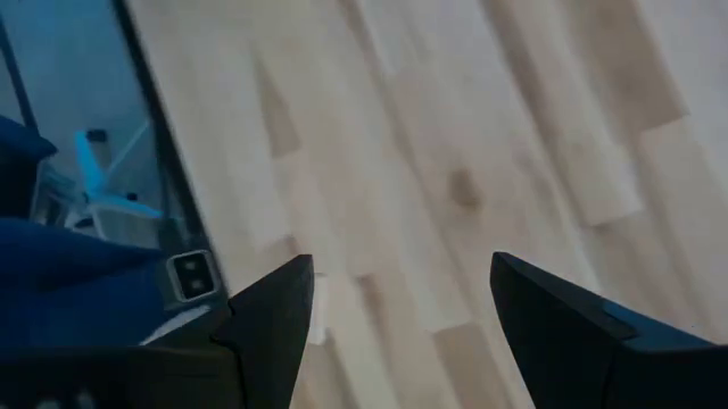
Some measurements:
- Who's closer to the camera, the spot at pixel x=323, y=60 or the spot at pixel x=204, y=165?
= spot at pixel x=323, y=60
- Depth estimate for the spot at pixel x=375, y=100, please. (Unit: inches) Just the number.
= 12.2
- Say which is nearer to the lens: the spot at pixel x=361, y=356 or the spot at pixel x=120, y=357.
= spot at pixel x=120, y=357
- I'd like the distance from the camera to the spot at pixel x=393, y=153. (Unit: inches) Just the number.
= 12.1
- what depth is the spot at pixel x=451, y=24 at
(Unit: inches) Just the number.
= 11.3
